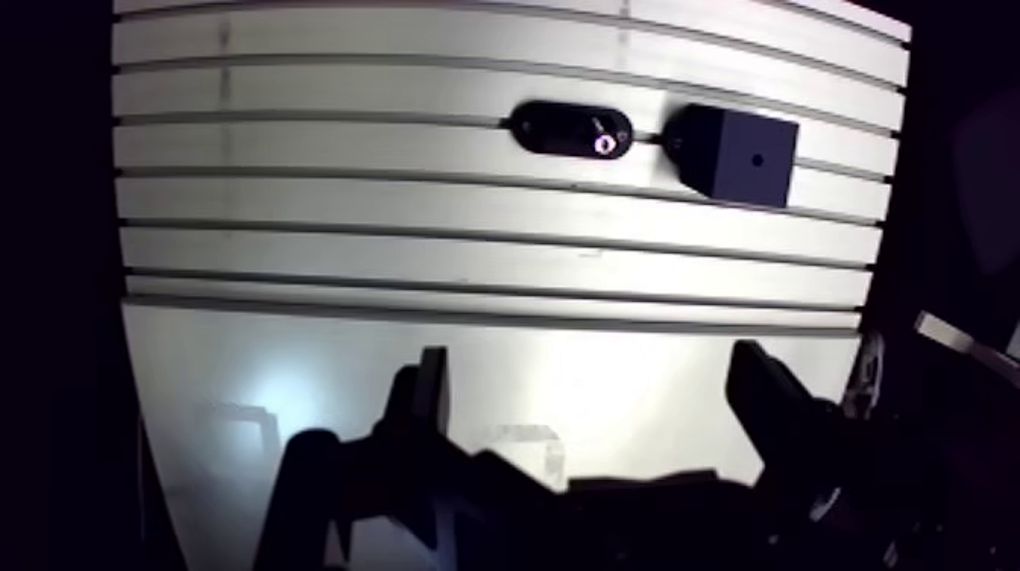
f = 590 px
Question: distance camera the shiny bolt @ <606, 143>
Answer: 44.0 centimeters

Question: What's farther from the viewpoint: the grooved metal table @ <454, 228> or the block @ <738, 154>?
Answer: The grooved metal table

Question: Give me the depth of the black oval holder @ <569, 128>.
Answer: 46.8 centimeters

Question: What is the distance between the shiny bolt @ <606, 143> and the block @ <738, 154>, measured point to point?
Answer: 10.9 centimeters

